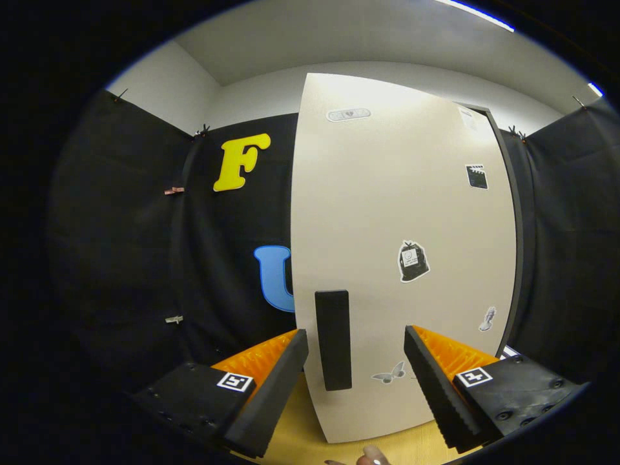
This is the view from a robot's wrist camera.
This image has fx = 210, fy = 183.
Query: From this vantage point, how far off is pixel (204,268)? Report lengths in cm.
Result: About 82.8 cm
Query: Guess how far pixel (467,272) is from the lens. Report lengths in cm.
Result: About 20.1 cm
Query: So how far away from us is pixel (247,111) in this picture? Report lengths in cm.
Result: About 90.6 cm
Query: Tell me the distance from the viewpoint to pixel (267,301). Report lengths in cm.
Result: About 74.9 cm
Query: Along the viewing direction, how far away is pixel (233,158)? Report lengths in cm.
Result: About 83.9 cm
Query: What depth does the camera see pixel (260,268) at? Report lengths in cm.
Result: About 76.6 cm
